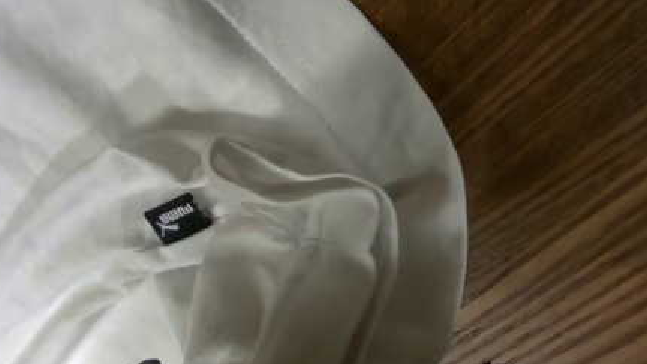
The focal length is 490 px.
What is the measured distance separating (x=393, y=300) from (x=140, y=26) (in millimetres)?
108

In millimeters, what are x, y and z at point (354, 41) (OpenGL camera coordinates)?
(8, 35, -122)

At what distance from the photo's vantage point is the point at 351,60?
0.123 m

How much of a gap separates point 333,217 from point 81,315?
11.1 cm

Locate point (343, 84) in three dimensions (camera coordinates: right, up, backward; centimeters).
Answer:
(0.5, 2.5, -12.5)

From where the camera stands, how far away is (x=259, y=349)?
134 mm

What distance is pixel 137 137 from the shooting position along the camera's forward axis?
0.505 feet

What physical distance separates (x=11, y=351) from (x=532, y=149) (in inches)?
8.39

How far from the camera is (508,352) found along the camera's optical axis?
132 mm

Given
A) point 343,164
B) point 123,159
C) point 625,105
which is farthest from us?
point 123,159

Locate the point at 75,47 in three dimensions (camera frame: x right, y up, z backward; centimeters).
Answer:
(-7.8, 4.2, -15.6)

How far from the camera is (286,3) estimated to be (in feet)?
0.414

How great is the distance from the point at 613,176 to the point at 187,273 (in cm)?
12.2

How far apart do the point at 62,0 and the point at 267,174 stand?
8.6cm

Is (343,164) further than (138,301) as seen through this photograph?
No

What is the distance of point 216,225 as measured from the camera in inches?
5.65

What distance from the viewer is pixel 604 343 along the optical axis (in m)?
0.122

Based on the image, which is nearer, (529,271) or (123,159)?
(529,271)

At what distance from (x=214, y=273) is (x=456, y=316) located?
0.070 metres

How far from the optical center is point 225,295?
14.1cm

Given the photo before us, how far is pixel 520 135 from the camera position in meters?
0.116

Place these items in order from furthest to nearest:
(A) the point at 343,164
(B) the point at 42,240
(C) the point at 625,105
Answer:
(B) the point at 42,240, (A) the point at 343,164, (C) the point at 625,105

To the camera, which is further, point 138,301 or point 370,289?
point 138,301
